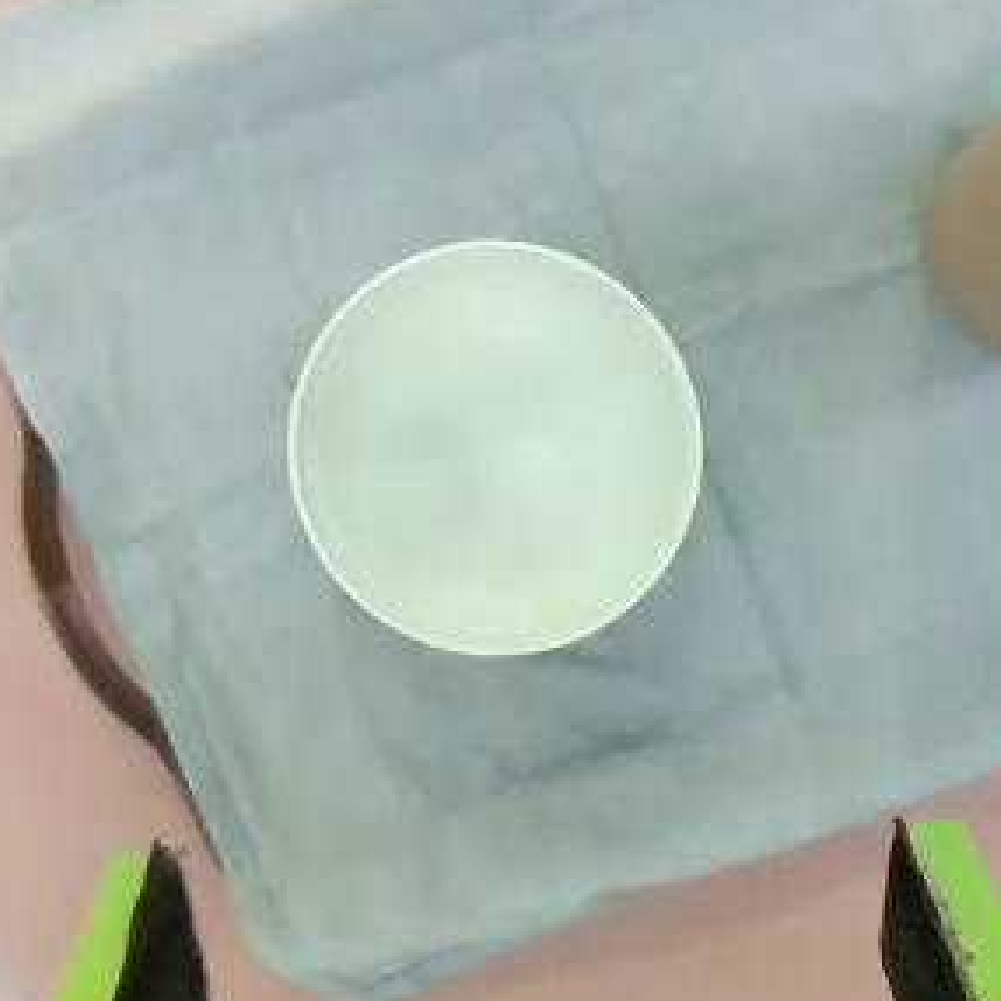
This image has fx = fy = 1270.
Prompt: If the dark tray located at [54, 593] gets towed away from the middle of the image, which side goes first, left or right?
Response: left

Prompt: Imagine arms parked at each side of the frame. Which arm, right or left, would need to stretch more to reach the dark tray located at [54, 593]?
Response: right

